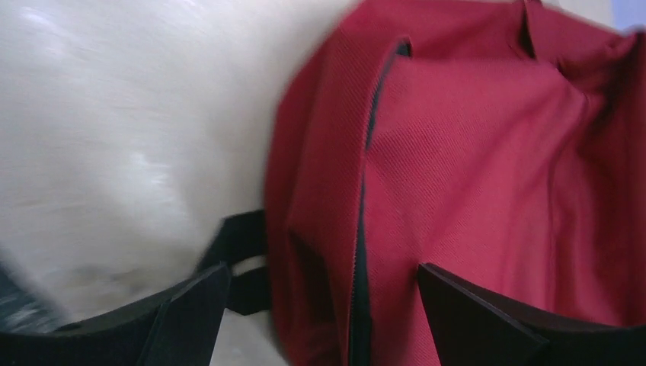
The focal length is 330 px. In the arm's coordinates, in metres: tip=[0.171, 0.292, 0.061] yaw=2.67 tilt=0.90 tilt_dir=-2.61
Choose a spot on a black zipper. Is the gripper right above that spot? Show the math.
Black zipper: pixel (359, 297)
Spot straight below the gripper: (323, 268)
Offset right in the image ≈ -0.004 m
Offset up in the image ≈ -0.005 m
Image right, in the arm's axes = (cos(yaw), sin(yaw)) = (cos(2.67), sin(2.67)) = (-0.891, 0.454)
Image up, in the arm's axes = (-sin(yaw), cos(yaw)) = (-0.454, -0.891)
Move = offset right × image right + offset up × image up = -0.004 × (-0.891, 0.454) + (-0.005) × (-0.454, -0.891) = (0.006, 0.003) m
Goal = tip + move = (0.171, 0.292) + (0.006, 0.003) = (0.177, 0.295) m
Length of the move = √(0.006² + 0.003²) = 0.007 m
Lined up (within 0.02 m)? 0.007 < 0.02, so yes
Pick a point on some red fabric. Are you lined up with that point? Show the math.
Red fabric: pixel (501, 167)
Spot straight below the gripper: (323, 268)
Offset right in the image ≈ 0.092 m
Offset up in the image ≈ 0.046 m
Image right, in the arm's axes = (cos(yaw), sin(yaw)) = (cos(2.67), sin(2.67)) = (-0.891, 0.454)
Image up, in the arm's axes = (-sin(yaw), cos(yaw)) = (-0.454, -0.891)
Move = offset right × image right + offset up × image up = 0.092 × (-0.891, 0.454) + 0.046 × (-0.454, -0.891) = (-0.103, 0.001) m
Goal = tip + move = (0.171, 0.292) + (-0.103, 0.001) = (0.068, 0.293) m
Length of the move = √((-0.103)² + 0.001²) = 0.103 m
Lined up (within 0.02 m)? 0.103 ≥ 0.02, so no
